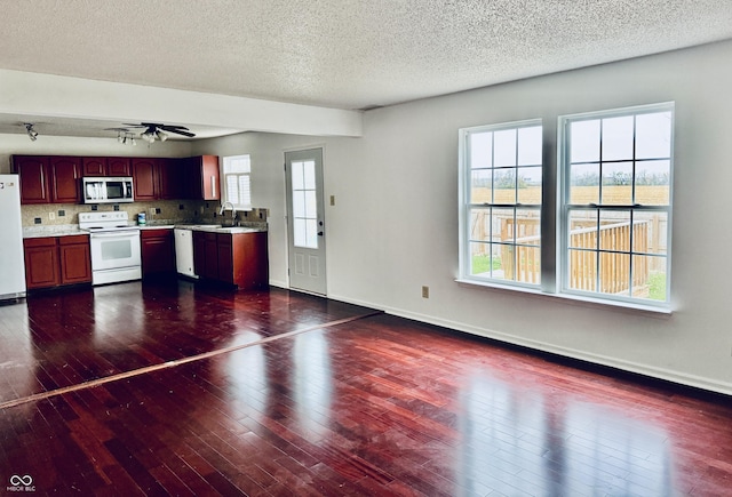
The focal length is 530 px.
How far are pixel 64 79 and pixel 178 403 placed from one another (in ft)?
8.40

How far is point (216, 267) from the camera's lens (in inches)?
312

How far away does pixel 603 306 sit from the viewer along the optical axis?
13.5 feet

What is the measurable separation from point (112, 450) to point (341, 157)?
14.0ft

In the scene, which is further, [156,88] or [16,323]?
[16,323]

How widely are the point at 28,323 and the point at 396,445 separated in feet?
16.0

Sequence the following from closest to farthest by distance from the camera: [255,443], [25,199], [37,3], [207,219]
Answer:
[37,3], [255,443], [25,199], [207,219]

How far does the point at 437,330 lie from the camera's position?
527cm

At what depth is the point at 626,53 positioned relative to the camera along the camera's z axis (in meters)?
3.68

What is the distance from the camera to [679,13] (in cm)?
284

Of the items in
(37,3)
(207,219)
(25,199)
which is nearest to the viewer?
(37,3)

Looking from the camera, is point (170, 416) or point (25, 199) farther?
point (25, 199)

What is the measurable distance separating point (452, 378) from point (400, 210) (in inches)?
89.9

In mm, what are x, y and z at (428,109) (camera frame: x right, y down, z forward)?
(630, -1410, 5348)

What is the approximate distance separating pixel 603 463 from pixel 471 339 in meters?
2.23

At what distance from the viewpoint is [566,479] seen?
259 centimetres

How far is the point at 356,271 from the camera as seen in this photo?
644cm

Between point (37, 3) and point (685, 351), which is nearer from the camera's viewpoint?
point (37, 3)

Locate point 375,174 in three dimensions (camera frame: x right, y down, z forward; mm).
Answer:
(110, -845, 6012)

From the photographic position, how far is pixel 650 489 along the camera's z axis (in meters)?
2.49

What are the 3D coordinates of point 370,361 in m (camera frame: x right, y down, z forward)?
(0.03, 0.94, 4.37)

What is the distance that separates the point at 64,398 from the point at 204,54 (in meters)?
2.57

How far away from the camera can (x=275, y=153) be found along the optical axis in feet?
24.9
